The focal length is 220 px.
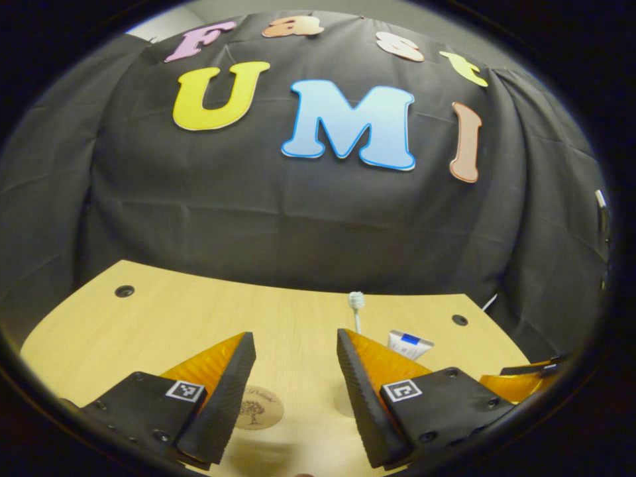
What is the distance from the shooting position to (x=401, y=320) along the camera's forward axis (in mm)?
489

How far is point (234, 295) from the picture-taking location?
0.508 metres

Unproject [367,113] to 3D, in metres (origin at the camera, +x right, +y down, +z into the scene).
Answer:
(0.173, -0.465, 0.574)

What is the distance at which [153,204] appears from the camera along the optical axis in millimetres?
600

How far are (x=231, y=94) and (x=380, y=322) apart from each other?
37.41 inches

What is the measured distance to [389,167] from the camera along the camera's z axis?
0.639m

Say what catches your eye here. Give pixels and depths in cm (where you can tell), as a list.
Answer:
- toothbrush (356, 305): 23.7 cm
- coaster (258, 408)

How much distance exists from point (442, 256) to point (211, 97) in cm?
112.1

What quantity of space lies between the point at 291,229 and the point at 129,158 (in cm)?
76.1

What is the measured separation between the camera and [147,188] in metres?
0.583

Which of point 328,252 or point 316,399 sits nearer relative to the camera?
point 316,399

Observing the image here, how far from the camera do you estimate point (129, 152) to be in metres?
0.535

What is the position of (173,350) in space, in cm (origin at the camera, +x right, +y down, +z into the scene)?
(-26.3, 23.9, 27.4)

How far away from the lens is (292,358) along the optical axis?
1.106 ft

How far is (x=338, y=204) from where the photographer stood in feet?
2.187

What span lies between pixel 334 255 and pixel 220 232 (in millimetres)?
393

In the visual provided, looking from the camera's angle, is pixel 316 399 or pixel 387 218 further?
pixel 387 218

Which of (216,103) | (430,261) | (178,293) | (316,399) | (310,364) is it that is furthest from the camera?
(430,261)
